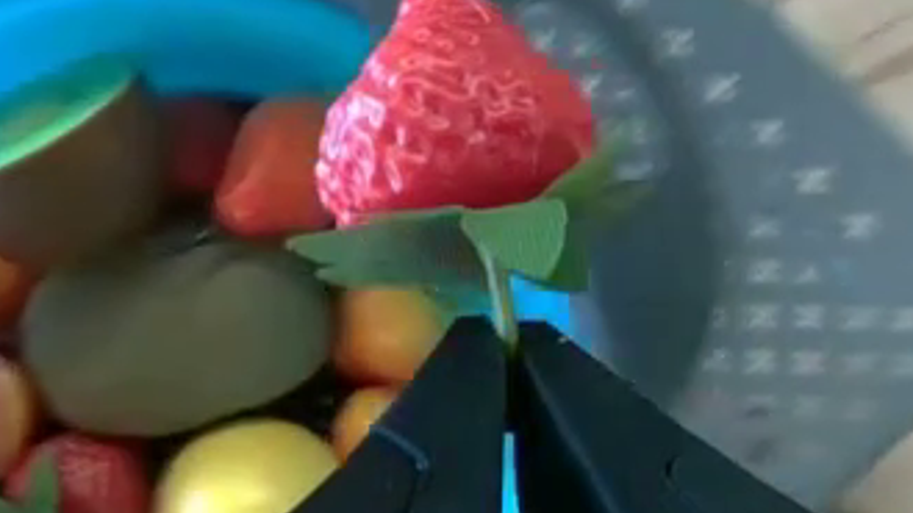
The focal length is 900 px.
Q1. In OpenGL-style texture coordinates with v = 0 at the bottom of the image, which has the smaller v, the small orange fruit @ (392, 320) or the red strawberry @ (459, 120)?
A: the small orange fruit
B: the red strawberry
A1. A

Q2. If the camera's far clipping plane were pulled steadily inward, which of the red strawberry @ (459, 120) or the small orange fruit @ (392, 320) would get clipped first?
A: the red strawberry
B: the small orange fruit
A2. B

